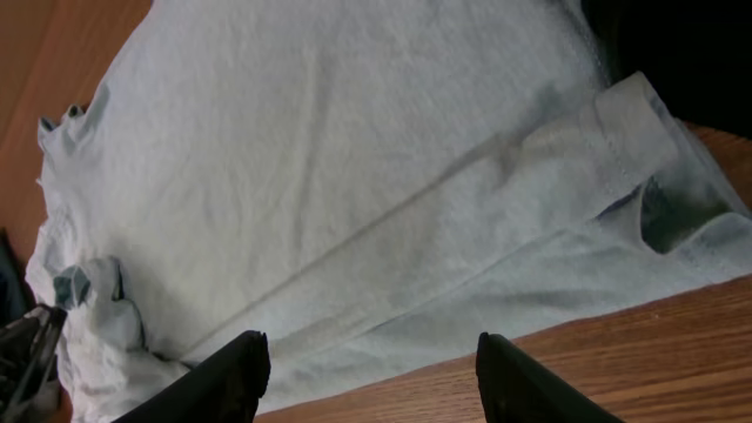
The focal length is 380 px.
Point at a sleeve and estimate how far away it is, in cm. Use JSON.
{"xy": [622, 129], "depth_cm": 12.3}
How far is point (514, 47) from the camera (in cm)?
17.1
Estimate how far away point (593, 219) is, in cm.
13.8
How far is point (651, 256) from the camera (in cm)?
12.7
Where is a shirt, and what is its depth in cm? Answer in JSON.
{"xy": [329, 140], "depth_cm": 23.1}
